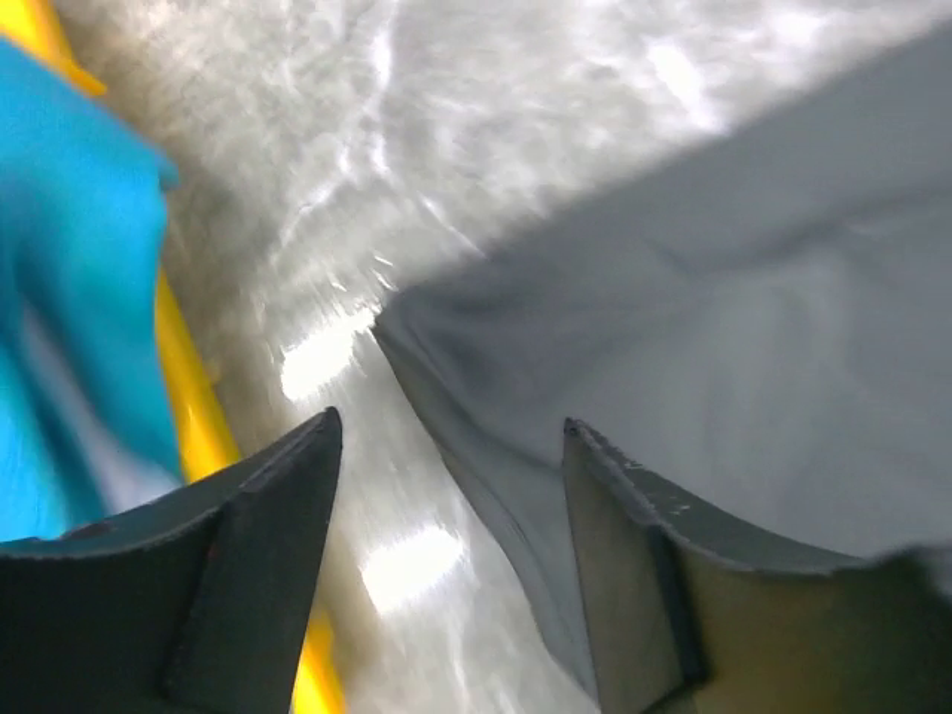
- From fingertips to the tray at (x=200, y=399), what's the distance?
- 110 millimetres away.
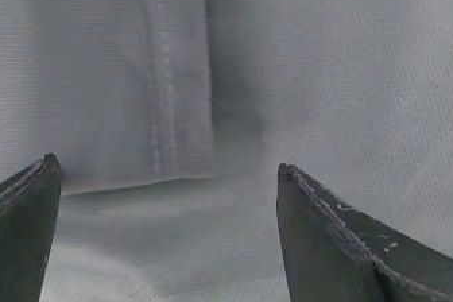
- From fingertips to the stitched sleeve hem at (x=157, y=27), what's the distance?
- 43 millimetres away.
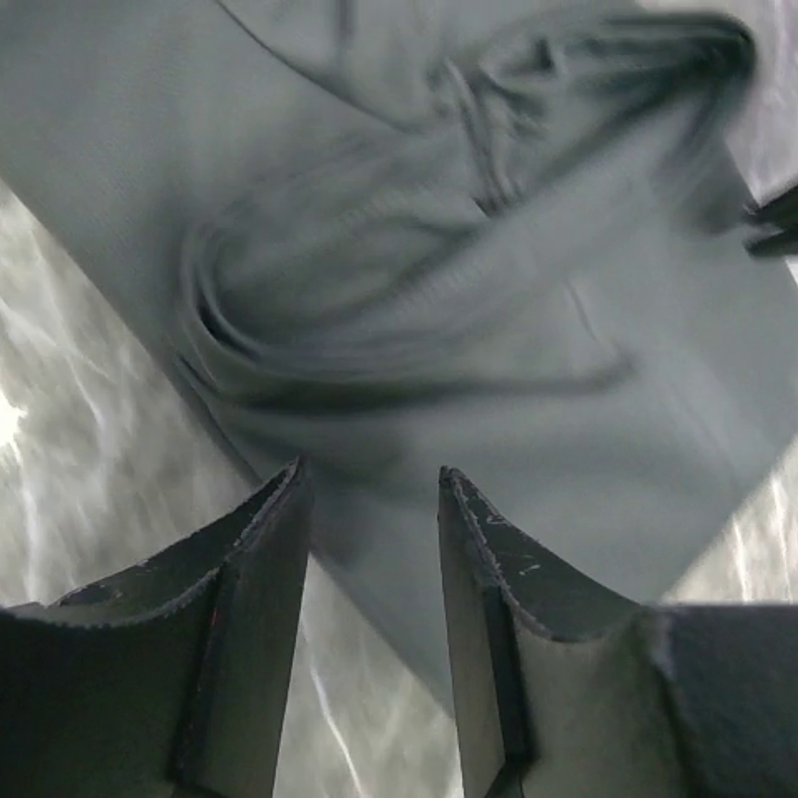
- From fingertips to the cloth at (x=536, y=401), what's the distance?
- 93 millimetres away.
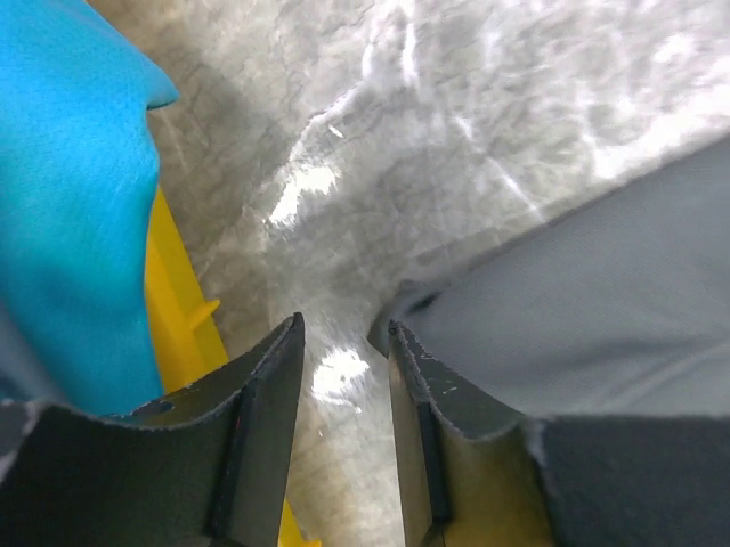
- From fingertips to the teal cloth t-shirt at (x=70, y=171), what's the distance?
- 91 millimetres away.
